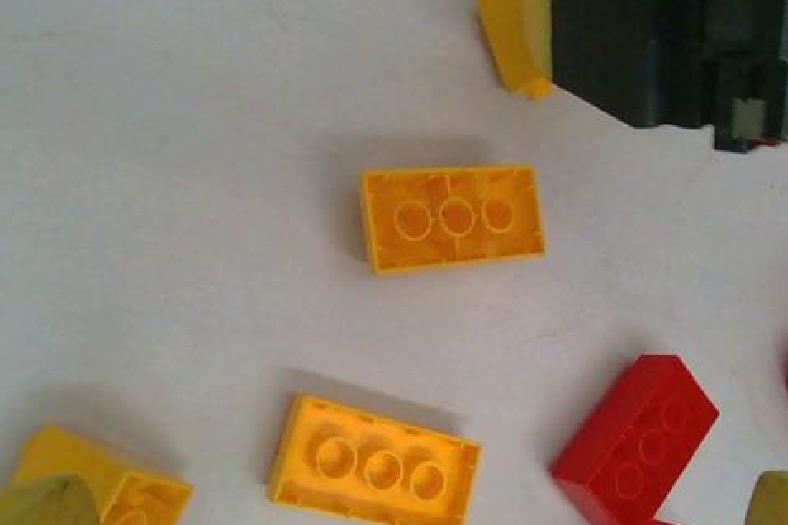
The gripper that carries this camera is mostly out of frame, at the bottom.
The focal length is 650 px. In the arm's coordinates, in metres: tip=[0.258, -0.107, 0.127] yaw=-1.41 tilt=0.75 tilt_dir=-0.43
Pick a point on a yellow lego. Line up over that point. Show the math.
Yellow lego: at (354, 464)
Where the gripper would land: (243, 438)
Error right in the picture ≈ 0.030 m
Error up in the picture ≈ -0.008 m
Picture right, in the arm's axes = (cos(yaw), sin(yaw)) = (cos(-1.41), sin(-1.41)) = (0.160, -0.987)
Picture up, in the arm's axes = (-sin(yaw), cos(yaw)) = (0.987, 0.160)
Move = error right × picture right + error up × picture up = 0.030 × (0.160, -0.987) + (-0.008) × (0.987, 0.160) = (-0.003, -0.031) m
New position = tip + move = (0.258, -0.107) + (-0.003, -0.031) = (0.255, -0.138) m
Length of the move = √((-0.003)² + (-0.031)²) = 0.031 m
Already lined up (within 0.02 m)? 0.031 ≥ 0.02, so no
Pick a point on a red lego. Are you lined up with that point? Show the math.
Red lego: at (618, 469)
Where the gripper would land: (243, 438)
Error right in the picture ≈ 0.126 m
Error up in the picture ≈ -0.016 m
Picture right, in the arm's axes = (cos(yaw), sin(yaw)) = (cos(-1.41), sin(-1.41)) = (0.160, -0.987)
Picture up, in the arm's axes = (-sin(yaw), cos(yaw)) = (0.987, 0.160)
Move = error right × picture right + error up × picture up = 0.126 × (0.160, -0.987) + (-0.016) × (0.987, 0.160) = (0.004, -0.127) m
New position = tip + move = (0.258, -0.107) + (0.004, -0.127) = (0.262, -0.234) m
Length of the move = √(0.004² + (-0.127)²) = 0.127 m
Lined up (within 0.02 m)? 0.127 ≥ 0.02, so no
